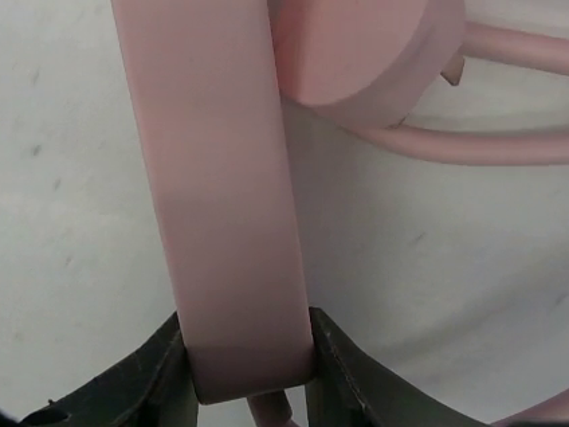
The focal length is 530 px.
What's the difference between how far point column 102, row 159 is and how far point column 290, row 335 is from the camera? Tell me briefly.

3.2 cm behind.

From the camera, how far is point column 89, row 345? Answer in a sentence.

That's 16.7 cm.

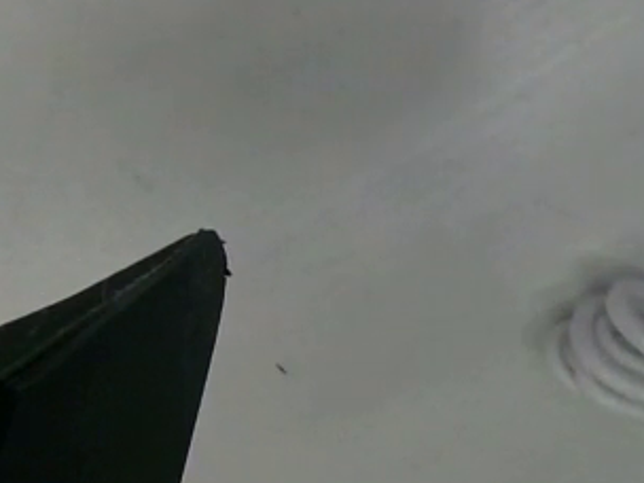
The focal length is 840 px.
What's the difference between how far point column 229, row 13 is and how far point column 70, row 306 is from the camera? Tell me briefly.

11.6 cm behind.

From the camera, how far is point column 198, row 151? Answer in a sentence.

That's 24.7 cm.

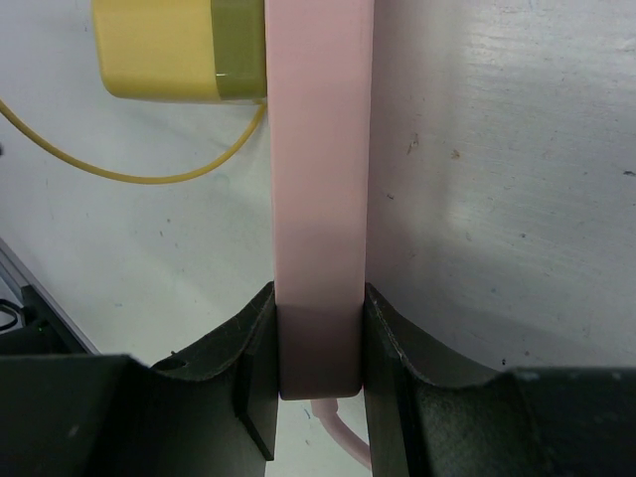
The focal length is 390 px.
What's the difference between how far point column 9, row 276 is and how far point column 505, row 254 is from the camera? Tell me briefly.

42.0 cm behind.

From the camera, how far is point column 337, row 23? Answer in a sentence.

That's 9.3 cm.

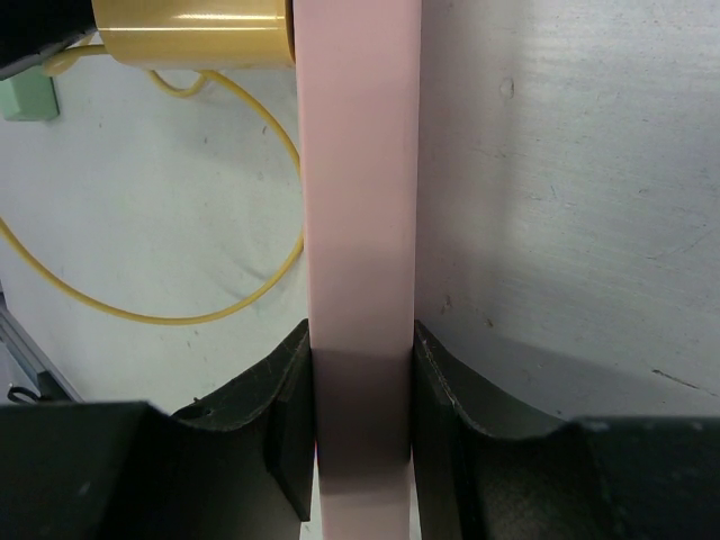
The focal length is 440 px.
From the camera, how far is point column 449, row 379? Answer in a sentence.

That's 9.4 cm.

